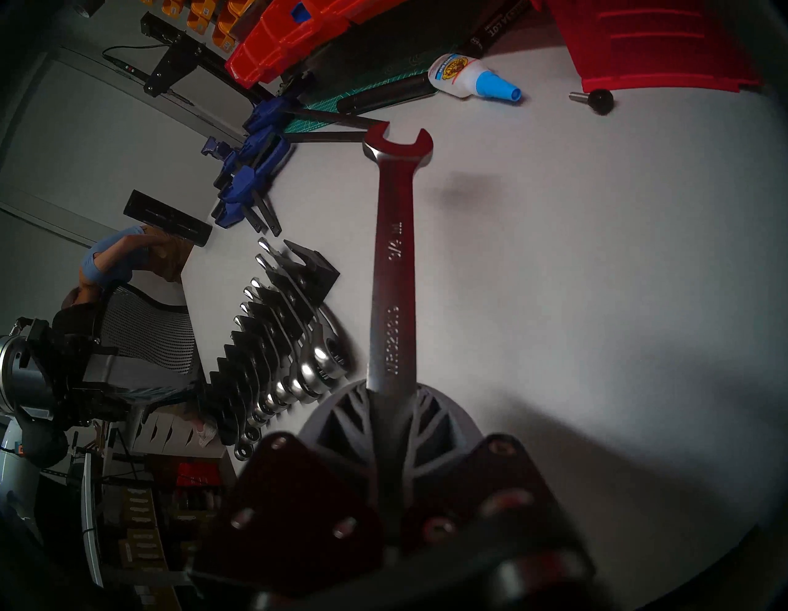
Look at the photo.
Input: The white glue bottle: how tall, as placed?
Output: 2.1 cm
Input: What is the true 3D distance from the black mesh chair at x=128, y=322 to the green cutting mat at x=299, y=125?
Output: 142.3 cm
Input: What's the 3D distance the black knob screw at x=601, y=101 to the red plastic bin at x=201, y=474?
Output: 280.1 cm
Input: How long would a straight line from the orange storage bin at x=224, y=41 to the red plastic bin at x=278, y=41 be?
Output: 40.8 cm
